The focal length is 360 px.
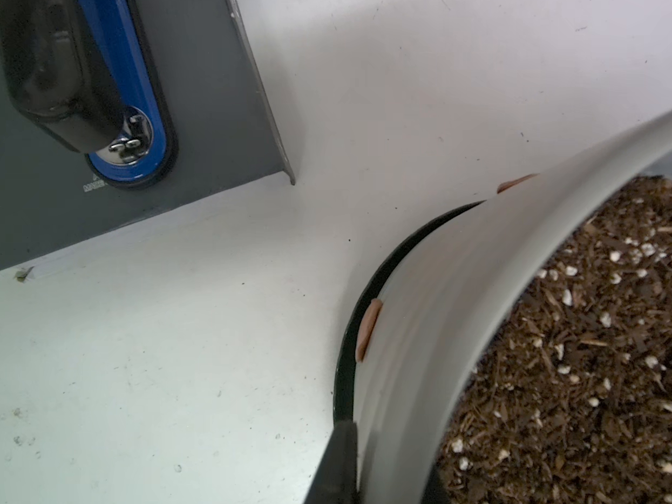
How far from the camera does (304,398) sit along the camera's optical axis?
0.760 feet

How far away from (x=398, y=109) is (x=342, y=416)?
0.608 feet

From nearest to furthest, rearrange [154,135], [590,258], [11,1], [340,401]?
[590,258]
[11,1]
[154,135]
[340,401]

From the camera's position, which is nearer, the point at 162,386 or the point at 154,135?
the point at 154,135

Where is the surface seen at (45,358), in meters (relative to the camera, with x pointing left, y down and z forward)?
(0.168, 0.058, 0.239)

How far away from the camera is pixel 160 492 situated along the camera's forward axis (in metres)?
0.234

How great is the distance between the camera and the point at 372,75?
0.771 feet

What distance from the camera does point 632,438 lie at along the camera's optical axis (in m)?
0.118

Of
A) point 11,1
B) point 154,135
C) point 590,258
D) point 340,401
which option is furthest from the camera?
point 340,401

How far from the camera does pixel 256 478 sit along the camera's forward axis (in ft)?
0.761

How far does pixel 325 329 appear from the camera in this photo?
23.2cm

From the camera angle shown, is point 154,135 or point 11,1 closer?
point 11,1

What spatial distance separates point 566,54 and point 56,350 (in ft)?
1.218

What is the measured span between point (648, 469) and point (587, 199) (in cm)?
12.3

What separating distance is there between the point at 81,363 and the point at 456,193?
0.815ft

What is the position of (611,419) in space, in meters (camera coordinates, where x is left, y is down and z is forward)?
(-0.096, 0.055, 0.118)

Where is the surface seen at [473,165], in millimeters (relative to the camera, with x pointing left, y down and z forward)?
(-92, -54, 230)

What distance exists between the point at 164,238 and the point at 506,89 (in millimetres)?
240

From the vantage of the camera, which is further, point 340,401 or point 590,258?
point 340,401

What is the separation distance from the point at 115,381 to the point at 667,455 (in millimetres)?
273

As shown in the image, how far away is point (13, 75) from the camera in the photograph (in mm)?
142

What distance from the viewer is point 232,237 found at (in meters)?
0.236

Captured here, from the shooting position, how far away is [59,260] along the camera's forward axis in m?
0.240
